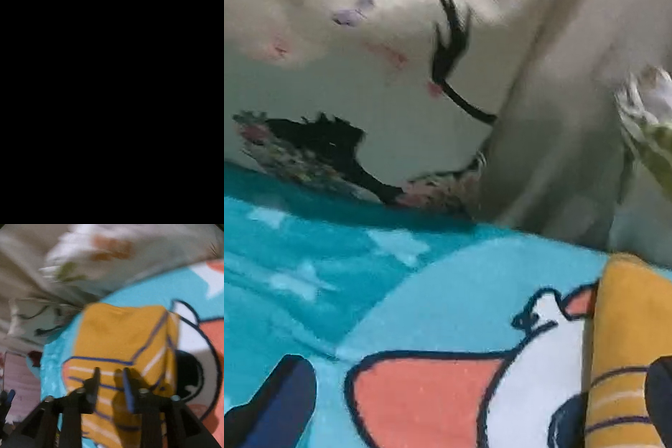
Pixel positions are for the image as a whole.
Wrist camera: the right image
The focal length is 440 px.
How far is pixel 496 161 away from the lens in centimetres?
46.9

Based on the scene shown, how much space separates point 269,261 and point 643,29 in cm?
39.7

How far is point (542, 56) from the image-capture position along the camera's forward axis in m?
0.38

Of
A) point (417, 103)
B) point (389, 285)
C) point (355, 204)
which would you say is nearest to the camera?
point (417, 103)

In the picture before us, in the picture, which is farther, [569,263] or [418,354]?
[569,263]

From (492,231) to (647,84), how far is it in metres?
0.21

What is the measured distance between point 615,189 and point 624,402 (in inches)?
9.70

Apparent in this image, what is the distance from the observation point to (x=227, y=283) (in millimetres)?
366

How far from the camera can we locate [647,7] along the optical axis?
12.55 inches

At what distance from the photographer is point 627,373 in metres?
0.28

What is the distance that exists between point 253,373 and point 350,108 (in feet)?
0.73

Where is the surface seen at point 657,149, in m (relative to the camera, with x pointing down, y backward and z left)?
(-0.067, -0.356, -0.183)

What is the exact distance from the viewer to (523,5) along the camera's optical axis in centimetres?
26.8

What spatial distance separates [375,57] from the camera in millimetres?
301

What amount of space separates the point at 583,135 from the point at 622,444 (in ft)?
0.95

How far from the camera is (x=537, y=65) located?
382 mm

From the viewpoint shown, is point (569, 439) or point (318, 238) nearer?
point (569, 439)

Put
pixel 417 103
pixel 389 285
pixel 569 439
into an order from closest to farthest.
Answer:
pixel 569 439
pixel 417 103
pixel 389 285

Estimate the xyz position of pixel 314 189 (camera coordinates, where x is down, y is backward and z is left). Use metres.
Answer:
(-0.037, -0.458, 0.143)

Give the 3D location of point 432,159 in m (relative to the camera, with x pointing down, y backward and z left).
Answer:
(-0.058, -0.393, 0.014)

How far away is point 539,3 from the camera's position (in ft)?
0.88

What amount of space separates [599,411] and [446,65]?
264 mm

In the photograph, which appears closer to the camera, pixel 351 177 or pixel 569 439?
pixel 569 439
